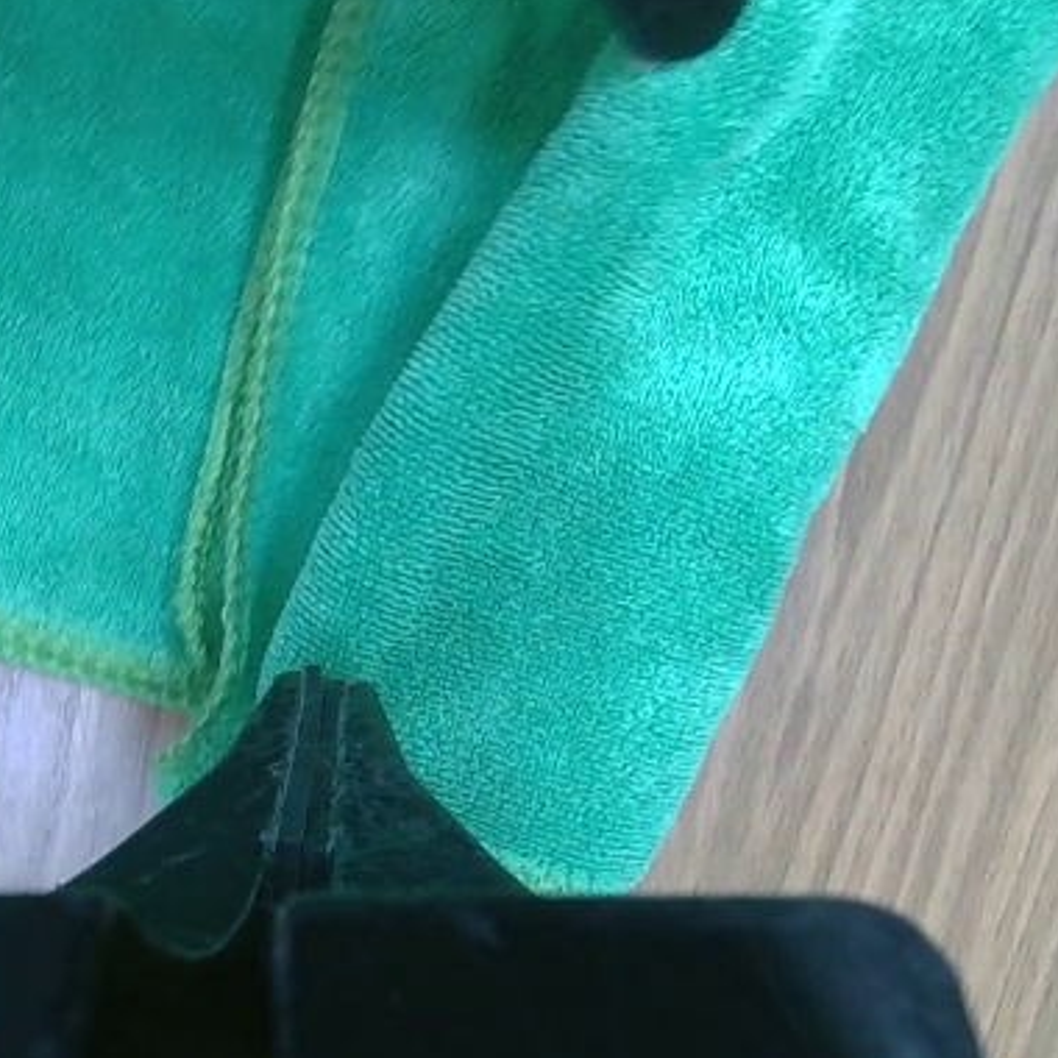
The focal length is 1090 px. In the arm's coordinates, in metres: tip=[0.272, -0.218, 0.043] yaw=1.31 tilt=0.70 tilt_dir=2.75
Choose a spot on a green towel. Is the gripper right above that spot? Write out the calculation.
Green towel: at (168, 299)
Going straight down, the gripper lands at: (313, 642)
Error right in the picture: about -0.021 m
Error up in the picture: about 0.054 m
Picture right, in the arm's axes = (cos(yaw), sin(yaw)) = (cos(1.31), sin(1.31)) = (0.258, 0.966)
Picture up, in the arm's axes = (-sin(yaw), cos(yaw)) = (-0.966, 0.258)
Move = error right * picture right + error up * picture up = -0.021 * (0.258, 0.966) + 0.054 * (-0.966, 0.258) = (-0.058, -0.006) m
Goal = tip + move = (0.272, -0.218) + (-0.058, -0.006) = (0.214, -0.224) m
Length of the move = sqrt((-0.058)^2 + (-0.006)^2) = 0.058 m
Lined up (within 0.02 m)? 0.058 >= 0.02, so no
